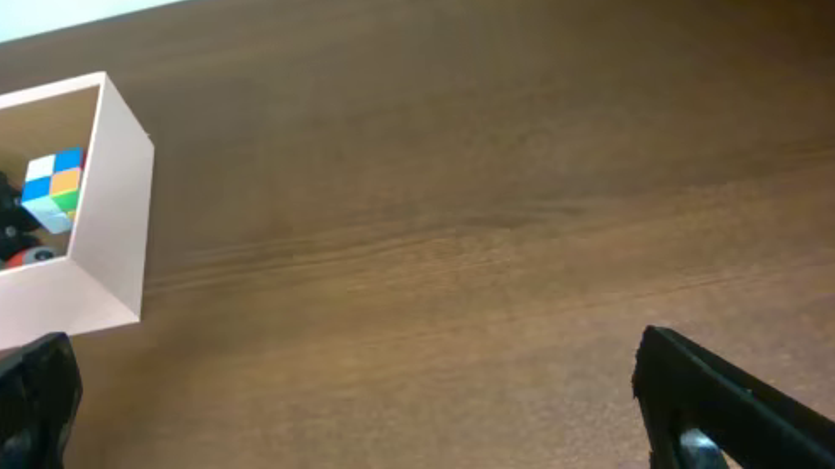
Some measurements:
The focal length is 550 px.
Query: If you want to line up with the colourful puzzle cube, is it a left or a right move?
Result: left
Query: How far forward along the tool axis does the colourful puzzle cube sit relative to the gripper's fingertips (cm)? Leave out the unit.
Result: 34.5
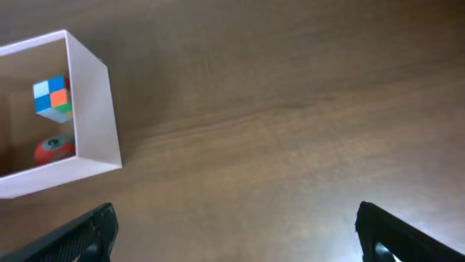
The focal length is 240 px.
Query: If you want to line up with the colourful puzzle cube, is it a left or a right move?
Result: left
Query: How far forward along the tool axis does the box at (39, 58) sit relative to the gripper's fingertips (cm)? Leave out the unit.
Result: 29.7
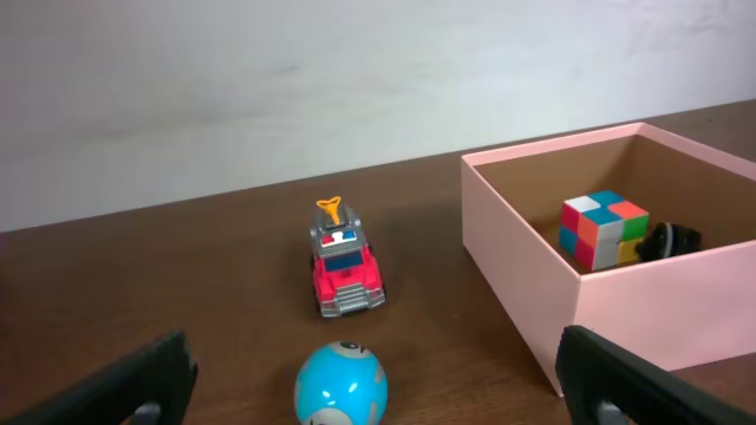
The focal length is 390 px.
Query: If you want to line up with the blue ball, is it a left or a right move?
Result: left
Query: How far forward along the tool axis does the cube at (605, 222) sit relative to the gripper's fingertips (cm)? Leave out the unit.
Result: 22.2
